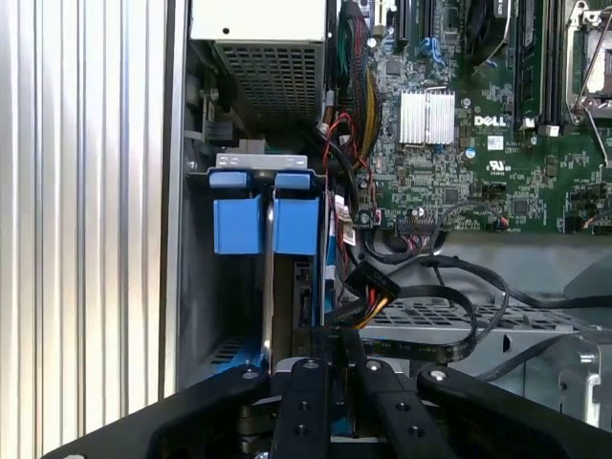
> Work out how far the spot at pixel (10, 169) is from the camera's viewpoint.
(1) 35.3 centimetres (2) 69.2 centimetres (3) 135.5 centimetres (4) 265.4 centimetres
(1)
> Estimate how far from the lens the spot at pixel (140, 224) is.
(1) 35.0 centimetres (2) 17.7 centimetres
(1)
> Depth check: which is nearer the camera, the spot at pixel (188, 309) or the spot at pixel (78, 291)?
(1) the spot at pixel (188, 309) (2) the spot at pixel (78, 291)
(1)
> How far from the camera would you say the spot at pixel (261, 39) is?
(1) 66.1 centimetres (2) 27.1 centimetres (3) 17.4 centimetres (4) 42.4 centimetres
(3)
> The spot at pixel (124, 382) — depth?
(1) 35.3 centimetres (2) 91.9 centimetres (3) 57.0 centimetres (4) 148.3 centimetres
(1)
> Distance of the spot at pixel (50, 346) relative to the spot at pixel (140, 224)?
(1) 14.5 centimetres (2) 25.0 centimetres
(1)
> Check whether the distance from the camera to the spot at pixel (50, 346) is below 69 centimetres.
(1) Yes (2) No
(1)
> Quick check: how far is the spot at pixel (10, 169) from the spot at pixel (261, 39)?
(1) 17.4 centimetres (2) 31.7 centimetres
(2)
